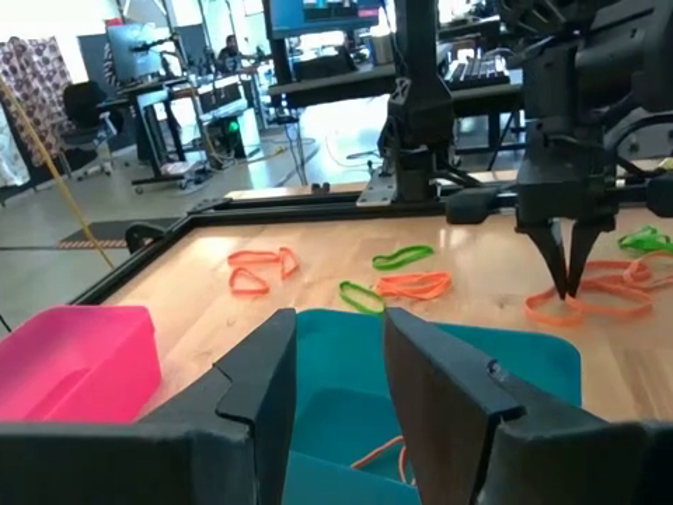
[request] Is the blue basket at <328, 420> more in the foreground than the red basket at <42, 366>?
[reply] yes
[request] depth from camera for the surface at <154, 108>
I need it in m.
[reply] 4.371
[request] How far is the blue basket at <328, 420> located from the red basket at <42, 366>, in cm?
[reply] 27.5
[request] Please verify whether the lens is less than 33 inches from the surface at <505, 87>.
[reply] no
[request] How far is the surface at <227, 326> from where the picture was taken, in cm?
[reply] 46.1
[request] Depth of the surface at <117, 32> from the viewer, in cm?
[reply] 383.9
